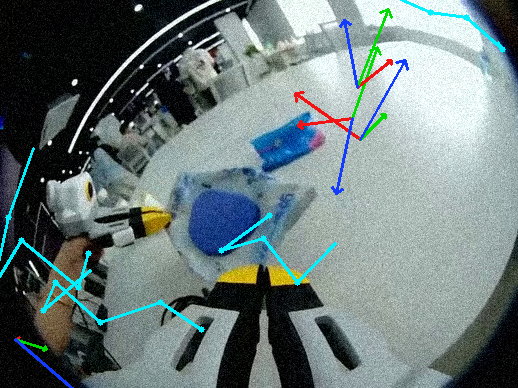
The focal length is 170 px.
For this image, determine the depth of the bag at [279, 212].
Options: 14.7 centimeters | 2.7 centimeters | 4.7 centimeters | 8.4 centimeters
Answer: 14.7 centimeters
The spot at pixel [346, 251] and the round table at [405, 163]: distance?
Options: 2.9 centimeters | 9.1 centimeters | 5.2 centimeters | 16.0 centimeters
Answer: 16.0 centimeters
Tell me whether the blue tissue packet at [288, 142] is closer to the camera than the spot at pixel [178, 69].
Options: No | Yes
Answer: Yes
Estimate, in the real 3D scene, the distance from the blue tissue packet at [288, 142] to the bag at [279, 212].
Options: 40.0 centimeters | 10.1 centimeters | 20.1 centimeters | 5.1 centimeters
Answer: 20.1 centimeters
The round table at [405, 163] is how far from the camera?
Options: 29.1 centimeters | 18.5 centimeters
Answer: 18.5 centimeters
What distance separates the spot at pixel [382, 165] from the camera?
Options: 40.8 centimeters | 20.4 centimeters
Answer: 20.4 centimeters
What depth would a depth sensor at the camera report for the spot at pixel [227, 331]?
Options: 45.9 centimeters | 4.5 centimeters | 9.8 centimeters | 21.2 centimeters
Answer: 4.5 centimeters
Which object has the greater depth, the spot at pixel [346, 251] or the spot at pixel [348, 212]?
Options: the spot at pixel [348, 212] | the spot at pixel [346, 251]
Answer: the spot at pixel [348, 212]
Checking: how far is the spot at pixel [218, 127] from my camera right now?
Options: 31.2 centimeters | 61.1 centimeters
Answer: 61.1 centimeters
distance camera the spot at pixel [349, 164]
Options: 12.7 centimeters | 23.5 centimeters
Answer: 23.5 centimeters
